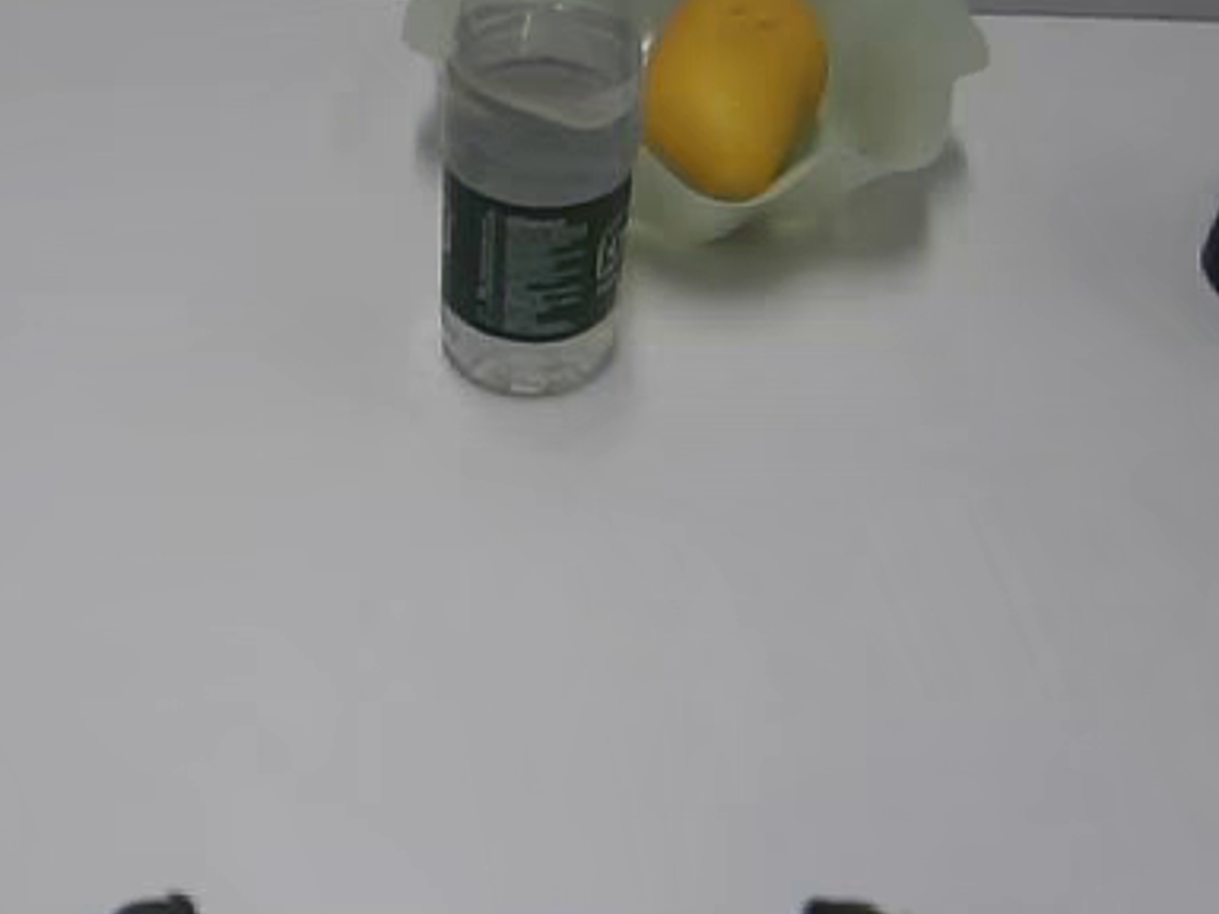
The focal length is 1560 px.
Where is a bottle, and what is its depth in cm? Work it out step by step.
Pixel: (547, 55)
Opposite edges: (444, 139), (635, 142)
Size in pixels = sqrt((635 - 444)**2 + (142 - 139)**2) = 191 px
Real size ~ 5.5 cm
Distance = focal length * real size / size in pixels = 1560 * 5.5 / 191 = 44.9 cm
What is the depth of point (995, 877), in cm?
39.8
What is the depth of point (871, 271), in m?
0.569
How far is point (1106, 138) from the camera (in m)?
0.629
